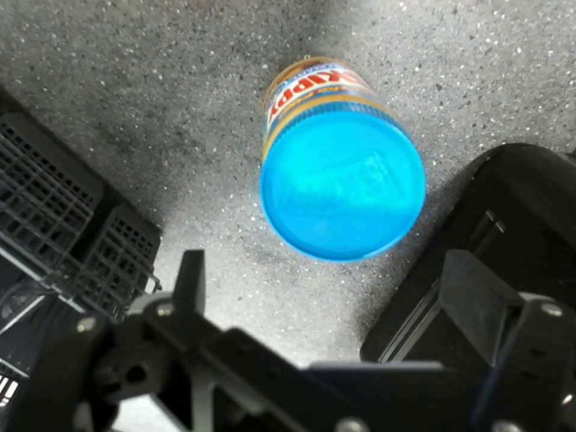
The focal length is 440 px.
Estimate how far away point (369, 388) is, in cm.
9.0
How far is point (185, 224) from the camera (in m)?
0.361
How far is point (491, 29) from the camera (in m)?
0.280
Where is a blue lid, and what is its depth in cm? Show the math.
Location: (344, 173)
Endpoints: (272, 226), (410, 142)
Size in the image = sqrt((410 - 272)^2 + (226 - 142)^2) = 162 px
Real size ≈ 6.6 cm
Distance from the camera = focal length * real size / size in the image = 440 * 6.6 / 162 = 17.9 cm
